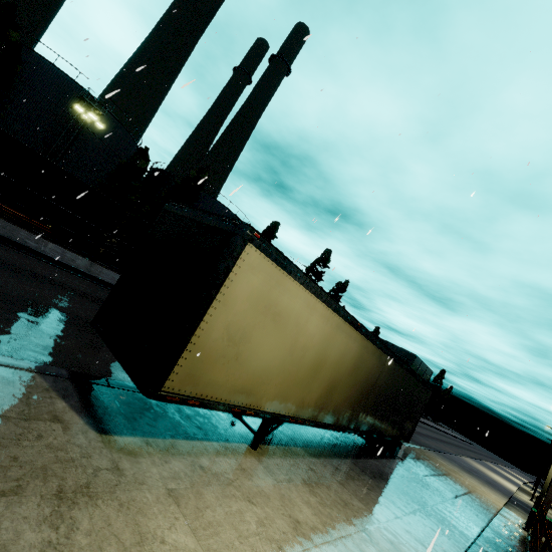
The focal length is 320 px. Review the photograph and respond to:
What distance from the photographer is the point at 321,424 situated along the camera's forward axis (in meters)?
8.49

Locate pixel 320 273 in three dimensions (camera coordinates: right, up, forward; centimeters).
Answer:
(799, 39, 5846)

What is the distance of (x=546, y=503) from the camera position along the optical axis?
14814 millimetres

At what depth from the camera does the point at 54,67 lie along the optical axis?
3008 centimetres

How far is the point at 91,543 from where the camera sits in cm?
297

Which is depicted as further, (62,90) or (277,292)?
(62,90)

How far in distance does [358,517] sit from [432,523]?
387 cm

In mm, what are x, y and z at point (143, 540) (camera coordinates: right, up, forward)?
(-1370, -2718, 3320)

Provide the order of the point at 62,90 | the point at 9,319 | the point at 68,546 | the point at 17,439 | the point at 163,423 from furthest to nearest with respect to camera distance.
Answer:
the point at 62,90 → the point at 9,319 → the point at 163,423 → the point at 17,439 → the point at 68,546

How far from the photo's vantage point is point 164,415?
618 centimetres

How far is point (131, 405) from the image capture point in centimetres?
580

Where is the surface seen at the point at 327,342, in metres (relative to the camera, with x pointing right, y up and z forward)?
(1.18, -1.54, 7.49)

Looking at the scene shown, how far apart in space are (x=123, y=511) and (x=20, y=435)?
1502mm

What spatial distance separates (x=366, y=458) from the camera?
11983 mm

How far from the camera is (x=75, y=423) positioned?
4.45 m

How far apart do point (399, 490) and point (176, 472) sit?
872 centimetres

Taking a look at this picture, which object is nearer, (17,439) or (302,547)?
(17,439)

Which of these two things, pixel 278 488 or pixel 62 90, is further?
pixel 62 90

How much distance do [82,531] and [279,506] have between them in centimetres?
338

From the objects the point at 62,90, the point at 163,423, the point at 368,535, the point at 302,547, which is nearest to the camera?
the point at 302,547

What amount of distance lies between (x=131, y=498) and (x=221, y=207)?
45.2 meters

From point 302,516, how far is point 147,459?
288cm

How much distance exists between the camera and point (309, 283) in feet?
20.9
